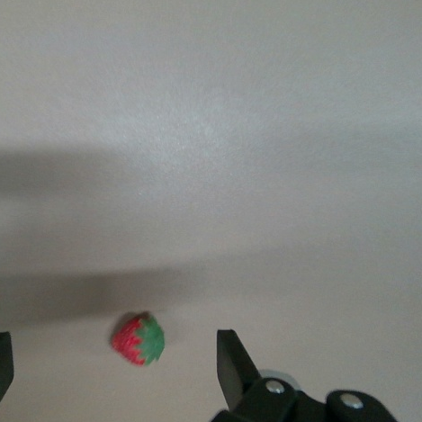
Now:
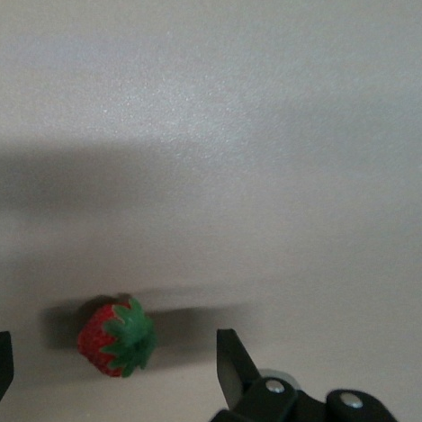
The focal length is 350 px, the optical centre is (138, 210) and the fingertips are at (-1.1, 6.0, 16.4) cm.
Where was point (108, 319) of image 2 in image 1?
[136, 329]
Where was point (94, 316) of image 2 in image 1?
[126, 328]
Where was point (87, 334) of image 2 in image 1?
[121, 337]
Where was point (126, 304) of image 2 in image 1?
[146, 319]
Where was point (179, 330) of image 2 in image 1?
[185, 328]
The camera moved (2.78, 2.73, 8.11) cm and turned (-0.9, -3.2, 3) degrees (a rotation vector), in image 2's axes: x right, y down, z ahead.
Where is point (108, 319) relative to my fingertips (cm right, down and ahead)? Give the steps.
In image 1: (136, 329)
Lens distortion: small
Corrected for the turn = (136, 329) rotated by (0.9, 3.2, -3) degrees = (162, 323)
Parallax in x = 162 − 108 = 54 px
Pixels from centre = 162 − 138 = 24 px
Depth = (focal length × move right − pixels from centre × move ahead) ÷ parallax = (350 × 2.78 − 24 × 8.11) ÷ 54 = (973 − 194.64) ÷ 54 = 778.36 ÷ 54 = 14.4 cm
Right of the camera = (x − centre x) × depth ÷ focal length = (108 − 138) × 14.4 ÷ 350 = -1.2 cm
Down from the camera = (y − centre y) × depth ÷ focal length = (319 − 210) × 14.4 ÷ 350 = 4.5 cm
From the fingertips = (right, down, depth) − fingertips = (-1.2, 4.5, 14.4) − (-1.1, 6.0, 16.4) = (-0.1, -1.5, -2.0) cm
Between the fingers? maybe
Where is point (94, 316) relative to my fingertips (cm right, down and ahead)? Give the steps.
In image 1: (126, 328)
Lens distortion: small
Corrected for the turn = (126, 328) rotated by (0.9, 3.2, -3) degrees = (152, 322)
Parallax in x = 152 − 94 = 58 px
Pixels from centre = 152 − 138 = 14 px
Depth = (focal length × move right − pixels from centre × move ahead) ÷ parallax = (350 × 2.78 − 14 × 8.11) ÷ 58 = (973 − 113.54) ÷ 58 = 859.46 ÷ 58 = 14.8 cm
Right of the camera = (x − centre x) × depth ÷ focal length = (94 − 138) × 14.8 ÷ 350 = -1.9 cm
Down from the camera = (y − centre y) × depth ÷ focal length = (316 − 210) × 14.8 ÷ 350 = 4.5 cm
From the fingertips = (right, down, depth) − fingertips = (-1.9, 4.5, 14.8) − (-1.1, 6.0, 16.4) = (-0.8, -1.5, -1.6) cm
Between the fingers? maybe
